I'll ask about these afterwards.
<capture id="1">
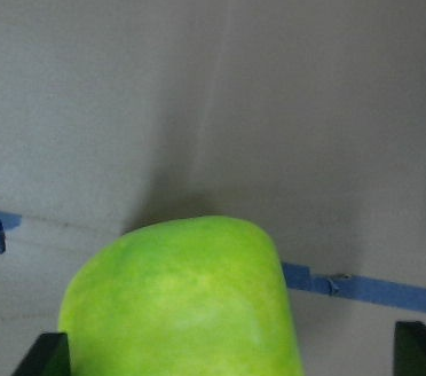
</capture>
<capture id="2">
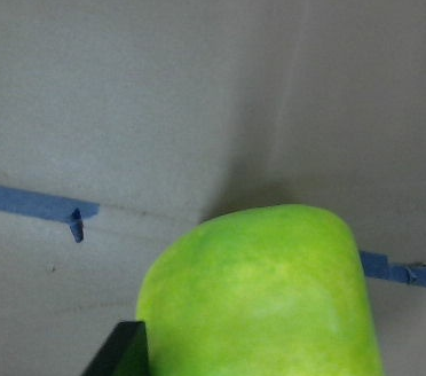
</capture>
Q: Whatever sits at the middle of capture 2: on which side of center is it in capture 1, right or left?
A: left
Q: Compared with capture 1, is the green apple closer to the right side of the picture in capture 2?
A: yes
